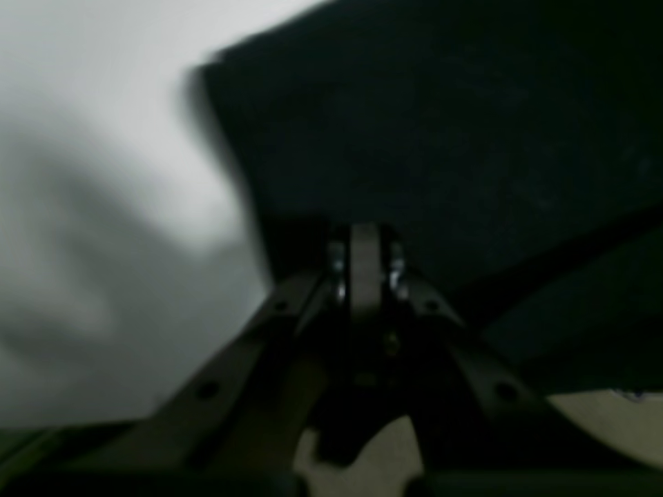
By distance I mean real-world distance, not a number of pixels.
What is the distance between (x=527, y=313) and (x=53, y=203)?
232 mm

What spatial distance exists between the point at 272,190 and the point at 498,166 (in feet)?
0.302

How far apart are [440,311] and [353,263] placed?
0.093 ft

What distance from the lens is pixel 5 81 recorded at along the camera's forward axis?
190 mm

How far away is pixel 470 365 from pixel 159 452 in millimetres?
51

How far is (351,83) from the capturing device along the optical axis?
14.4cm

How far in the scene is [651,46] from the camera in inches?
4.41

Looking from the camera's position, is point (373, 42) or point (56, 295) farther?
point (56, 295)

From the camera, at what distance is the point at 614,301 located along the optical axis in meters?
0.132

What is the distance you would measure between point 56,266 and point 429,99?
0.208 m

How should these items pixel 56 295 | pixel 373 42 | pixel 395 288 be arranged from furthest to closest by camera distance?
pixel 56 295, pixel 373 42, pixel 395 288

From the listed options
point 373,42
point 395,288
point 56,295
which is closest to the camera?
point 395,288

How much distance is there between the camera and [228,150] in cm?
16.7

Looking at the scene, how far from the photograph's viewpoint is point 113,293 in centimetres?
20.9

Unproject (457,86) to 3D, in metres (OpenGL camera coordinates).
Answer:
(0.045, 0.058, -0.132)

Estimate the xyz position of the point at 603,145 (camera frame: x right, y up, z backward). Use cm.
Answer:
(9.4, 3.6, -12.3)

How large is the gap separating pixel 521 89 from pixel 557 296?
3.06 inches

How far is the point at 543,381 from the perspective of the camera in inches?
5.76

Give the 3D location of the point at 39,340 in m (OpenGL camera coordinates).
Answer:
(-0.169, -0.054, -0.228)

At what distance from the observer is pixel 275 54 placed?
151mm

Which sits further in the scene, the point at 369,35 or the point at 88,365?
the point at 88,365

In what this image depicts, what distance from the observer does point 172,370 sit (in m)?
0.210

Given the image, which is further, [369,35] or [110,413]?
[110,413]
